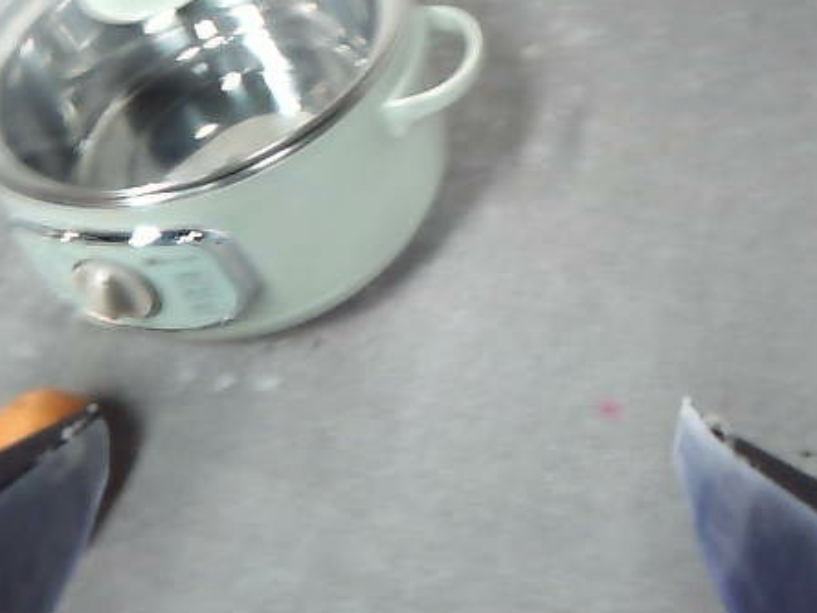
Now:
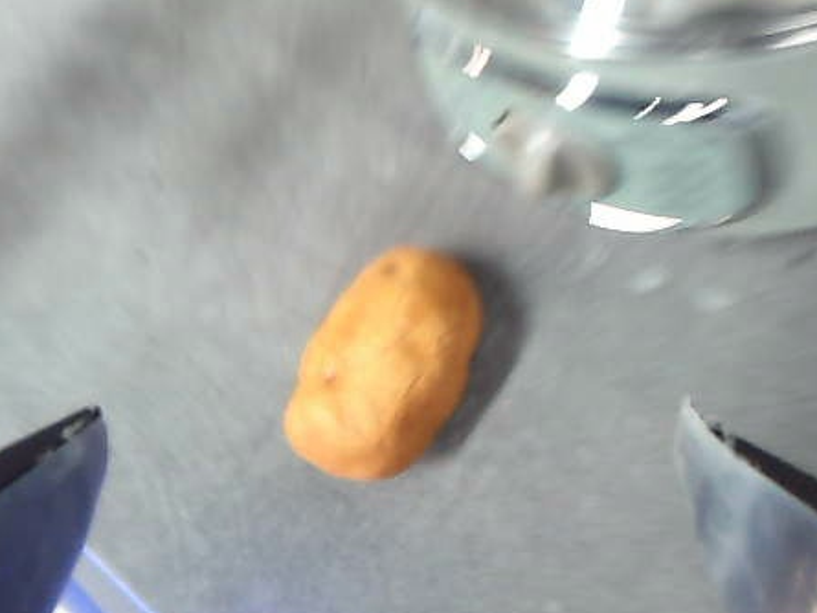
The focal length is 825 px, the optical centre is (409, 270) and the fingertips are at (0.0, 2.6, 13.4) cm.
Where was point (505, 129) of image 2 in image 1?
[77, 274]
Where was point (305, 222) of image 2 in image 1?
out of view
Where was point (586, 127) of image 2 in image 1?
[124, 258]
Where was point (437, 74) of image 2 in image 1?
[29, 247]
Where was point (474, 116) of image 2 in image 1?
[61, 274]
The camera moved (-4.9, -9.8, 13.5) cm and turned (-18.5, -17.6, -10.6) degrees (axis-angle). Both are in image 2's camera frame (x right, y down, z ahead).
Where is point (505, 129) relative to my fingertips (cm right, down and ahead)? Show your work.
In image 1: (77, 274)
Lens distortion: small
Without the rotation = (77, 274) rotated by (18.5, 17.6, 10.6) degrees = (366, -31)
Shift in y = -31 - 129 = -160 px
Pixels from centre = -31 - 270 = -301 px
Depth = (focal length * move down - pixels from centre * move ahead) / shift = (825 * (-9.8) - (-301) * 13.5) / (-160) = (-8085 - (-4063.5)) / (-160) = -4021.5 / (-160) = 25.1 cm
Right of the camera = (x - centre x) * depth / focal length = (505 - 409) * 25.1 / 825 = 2.9 cm
Down from the camera = (y - centre y) * depth / focal length = (129 - 270) * 25.1 / 825 = -4.3 cm
From the fingertips = (right, down, depth) - fingertips = (2.9, -4.3, 25.1) - (0.0, 2.6, 13.4) = (2.9, -6.9, 11.7) cm
Between the fingers? no
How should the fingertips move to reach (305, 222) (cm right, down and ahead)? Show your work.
In image 1: out of view, so can't triangulate
Depth by eye ≈ 38.3 cm
Right of the camera = (x - centre x) * depth / focal length = (305 - 409) * 38.3 / 825 = -4.8 cm
Down from the camera = (y - centre y) * depth / focal length = (222 - 270) * 38.3 / 825 = -2.2 cm
From the fingertips = (right, down, depth) - fingertips = (-4.8, -2.2, 38.3) - (0.0, 2.6, 13.4) = (-4.8, -4.8, 24.9) cm
Between the fingers? no
